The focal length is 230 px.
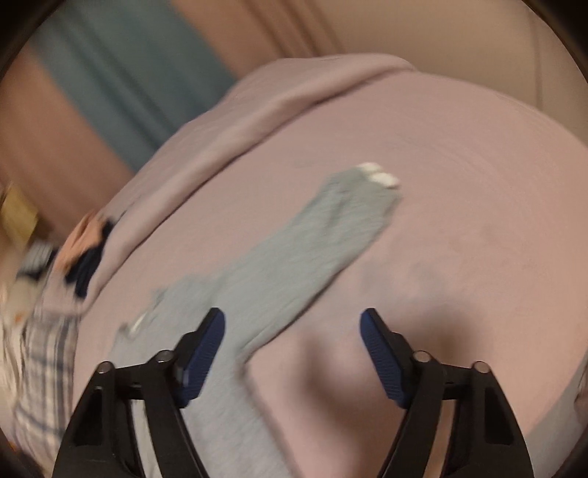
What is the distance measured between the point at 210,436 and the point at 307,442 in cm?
11.2

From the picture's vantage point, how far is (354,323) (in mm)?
193

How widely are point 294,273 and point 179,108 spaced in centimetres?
127.6

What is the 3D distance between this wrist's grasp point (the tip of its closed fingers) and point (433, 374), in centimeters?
8.5

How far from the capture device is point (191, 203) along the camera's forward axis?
20.83 inches

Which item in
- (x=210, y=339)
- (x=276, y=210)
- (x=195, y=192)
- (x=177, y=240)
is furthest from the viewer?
(x=195, y=192)

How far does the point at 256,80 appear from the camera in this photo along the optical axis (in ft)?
2.611

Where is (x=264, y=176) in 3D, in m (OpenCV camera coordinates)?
(-0.056, -0.145, 0.415)

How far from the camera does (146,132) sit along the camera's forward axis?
3.180ft

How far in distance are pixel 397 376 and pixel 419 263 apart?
0.152 meters

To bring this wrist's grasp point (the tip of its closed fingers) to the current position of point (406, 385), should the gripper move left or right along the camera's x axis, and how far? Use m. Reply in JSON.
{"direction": "right", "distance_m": 0.038}

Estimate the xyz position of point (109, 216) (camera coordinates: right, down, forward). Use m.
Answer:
(-0.891, -0.176, 0.821)

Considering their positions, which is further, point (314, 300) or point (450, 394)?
point (314, 300)

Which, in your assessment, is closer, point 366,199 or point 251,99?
point 366,199

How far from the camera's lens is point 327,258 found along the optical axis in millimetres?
246

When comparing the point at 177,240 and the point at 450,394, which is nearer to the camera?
the point at 450,394

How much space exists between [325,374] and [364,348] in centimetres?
4.1

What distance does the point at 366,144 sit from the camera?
0.323m

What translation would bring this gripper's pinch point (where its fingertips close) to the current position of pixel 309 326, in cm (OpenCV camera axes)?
(1.5, 3.5, 8.3)

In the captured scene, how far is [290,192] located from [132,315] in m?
0.431

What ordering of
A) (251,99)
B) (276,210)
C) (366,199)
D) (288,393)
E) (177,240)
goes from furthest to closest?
(251,99), (177,240), (276,210), (366,199), (288,393)

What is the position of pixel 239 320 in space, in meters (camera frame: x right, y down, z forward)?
(-0.065, 0.080, 0.258)

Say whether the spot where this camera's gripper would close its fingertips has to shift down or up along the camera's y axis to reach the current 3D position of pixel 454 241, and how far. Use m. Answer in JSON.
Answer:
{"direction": "up", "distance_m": 0.047}

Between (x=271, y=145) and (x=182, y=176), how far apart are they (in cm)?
25.0

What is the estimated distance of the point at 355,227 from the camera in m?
0.250

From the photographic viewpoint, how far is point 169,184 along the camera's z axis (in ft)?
1.750

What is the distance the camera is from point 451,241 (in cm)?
18.4
